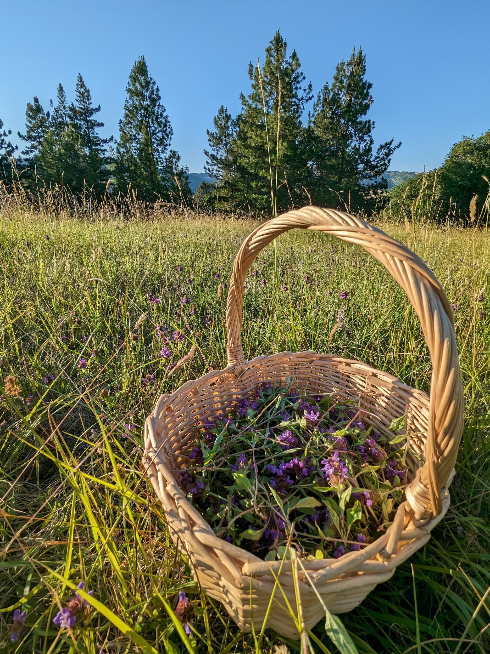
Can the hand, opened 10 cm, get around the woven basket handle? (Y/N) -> N
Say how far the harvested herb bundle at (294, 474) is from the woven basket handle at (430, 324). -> roughly 25.9 cm
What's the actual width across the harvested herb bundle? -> 26.7 cm or so.
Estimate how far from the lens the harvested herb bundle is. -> Somewhere near 46.4 cm.
